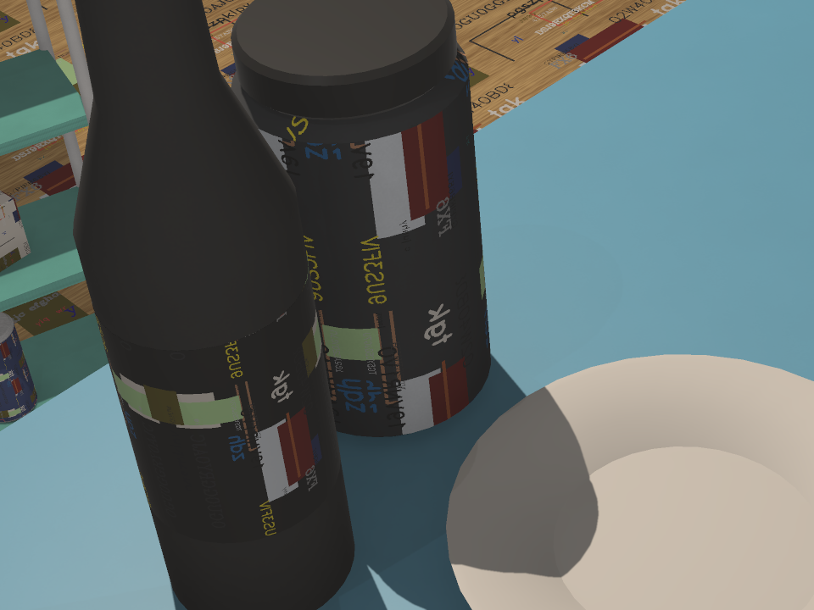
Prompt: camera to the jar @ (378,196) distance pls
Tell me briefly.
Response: Maybe 48.4 centimetres.

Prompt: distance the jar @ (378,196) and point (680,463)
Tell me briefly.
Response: That's roughly 13.6 centimetres.

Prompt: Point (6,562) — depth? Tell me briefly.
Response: 52.7 centimetres, roughly.

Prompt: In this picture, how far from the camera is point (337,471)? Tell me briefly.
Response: The camera is 48.7 centimetres from point (337,471).

